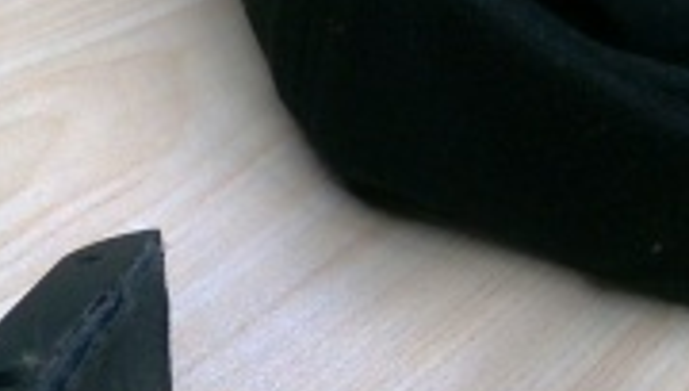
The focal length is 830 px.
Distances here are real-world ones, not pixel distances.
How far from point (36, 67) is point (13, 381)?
0.439ft

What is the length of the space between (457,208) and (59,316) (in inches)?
3.85

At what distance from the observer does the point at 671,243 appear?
0.144 meters

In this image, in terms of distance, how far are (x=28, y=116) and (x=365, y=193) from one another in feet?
0.241

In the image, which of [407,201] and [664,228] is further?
[407,201]

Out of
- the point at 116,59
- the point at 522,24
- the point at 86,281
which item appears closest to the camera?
the point at 86,281

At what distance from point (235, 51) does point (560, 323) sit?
0.096 meters

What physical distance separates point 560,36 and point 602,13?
0.012 meters

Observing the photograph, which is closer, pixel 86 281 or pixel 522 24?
pixel 86 281

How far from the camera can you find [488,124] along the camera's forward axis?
0.483ft

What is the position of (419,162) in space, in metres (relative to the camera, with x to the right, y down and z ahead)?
(0.014, -0.006, 0.157)

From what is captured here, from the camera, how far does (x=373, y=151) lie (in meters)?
0.160

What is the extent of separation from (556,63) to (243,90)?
0.078m

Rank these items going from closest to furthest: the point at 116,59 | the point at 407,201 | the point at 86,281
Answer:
the point at 86,281
the point at 407,201
the point at 116,59

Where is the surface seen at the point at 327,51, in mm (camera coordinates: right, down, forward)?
(-3, -26, 153)

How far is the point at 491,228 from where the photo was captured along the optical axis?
163 mm

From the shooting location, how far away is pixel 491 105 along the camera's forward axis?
0.475ft

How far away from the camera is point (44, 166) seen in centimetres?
17.2

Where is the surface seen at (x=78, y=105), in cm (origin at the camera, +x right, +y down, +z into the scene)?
(-5.7, -1.9, 18.2)

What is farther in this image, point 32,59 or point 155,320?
point 32,59

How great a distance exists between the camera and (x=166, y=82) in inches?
7.43

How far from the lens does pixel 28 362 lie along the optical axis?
0.070 metres

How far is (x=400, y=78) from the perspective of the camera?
14.9 cm
